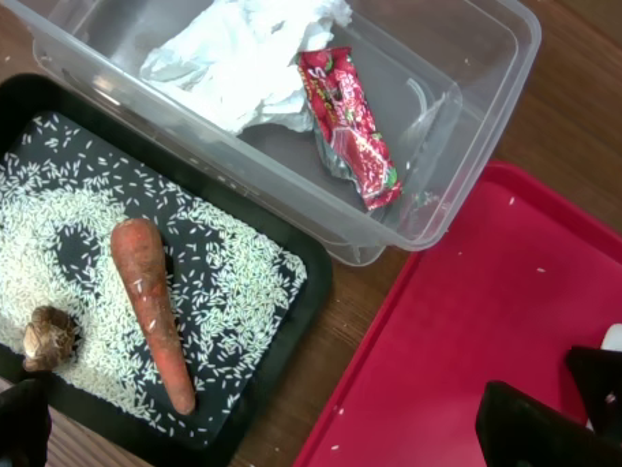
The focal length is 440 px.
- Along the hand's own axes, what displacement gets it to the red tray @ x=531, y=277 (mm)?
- Right 227 millimeters / down 117 millimeters / forward 257 millimeters
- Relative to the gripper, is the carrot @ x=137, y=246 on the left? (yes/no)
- Yes
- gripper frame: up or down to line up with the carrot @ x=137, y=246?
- Down
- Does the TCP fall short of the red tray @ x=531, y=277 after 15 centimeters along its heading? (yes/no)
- Yes
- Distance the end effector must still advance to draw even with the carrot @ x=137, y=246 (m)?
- 0.203 meters
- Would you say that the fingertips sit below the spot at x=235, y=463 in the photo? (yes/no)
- No
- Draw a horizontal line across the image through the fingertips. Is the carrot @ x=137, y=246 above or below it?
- Above
